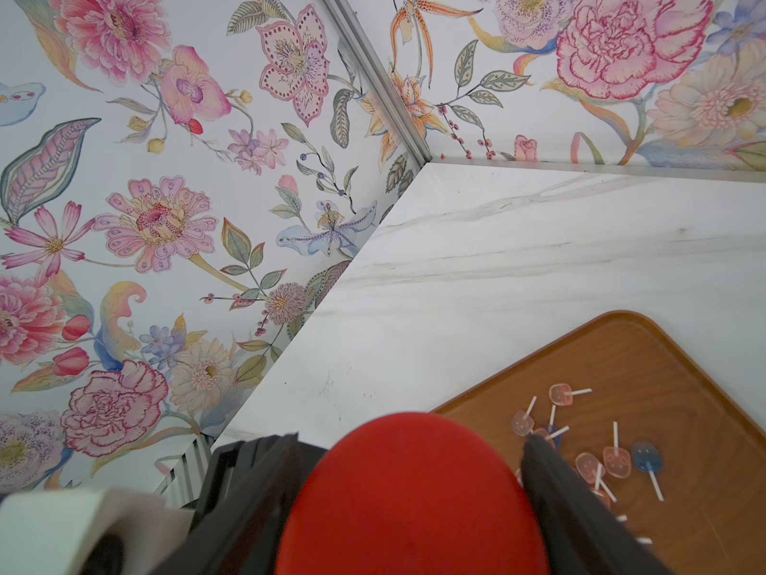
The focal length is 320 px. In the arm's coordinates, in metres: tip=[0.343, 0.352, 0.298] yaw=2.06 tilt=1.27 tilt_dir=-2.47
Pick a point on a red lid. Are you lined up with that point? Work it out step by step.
Red lid: at (411, 502)
Spot straight below the gripper: (413, 459)
Offset right in the picture ≈ 0.004 m
Offset up in the picture ≈ -0.012 m
Picture right, in the arm's axes = (cos(yaw), sin(yaw)) = (cos(2.06), sin(2.06)) = (-0.470, 0.883)
Picture up, in the arm's axes = (-sin(yaw), cos(yaw)) = (-0.883, -0.470)
Move = offset right · picture right + offset up · picture up = 0.004 · (-0.470, 0.883) + (-0.012) · (-0.883, -0.470) = (0.009, 0.009) m
Target = tip + move = (0.343, 0.352) + (0.009, 0.009) = (0.352, 0.361) m
Distance to move = √(0.009² + 0.009²) = 0.013 m
Lined up (within 0.02 m)? 0.013 < 0.02, so yes
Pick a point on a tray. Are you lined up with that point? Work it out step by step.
Tray: at (709, 394)
Spot straight below the gripper: (413, 459)
Offset right in the picture ≈ 0.141 m
Offset up in the picture ≈ 0.096 m
Picture right, in the arm's axes = (cos(yaw), sin(yaw)) = (cos(2.06), sin(2.06)) = (-0.470, 0.883)
Picture up, in the arm's axes = (-sin(yaw), cos(yaw)) = (-0.883, -0.470)
Move = offset right · picture right + offset up · picture up = 0.141 · (-0.470, 0.883) + 0.096 · (-0.883, -0.470) = (-0.151, 0.079) m
Target = tip + move = (0.343, 0.352) + (-0.151, 0.079) = (0.192, 0.431) m
Distance to move = √((-0.151)² + 0.079²) = 0.170 m
Lined up (within 0.02 m)? 0.170 ≥ 0.02, so no
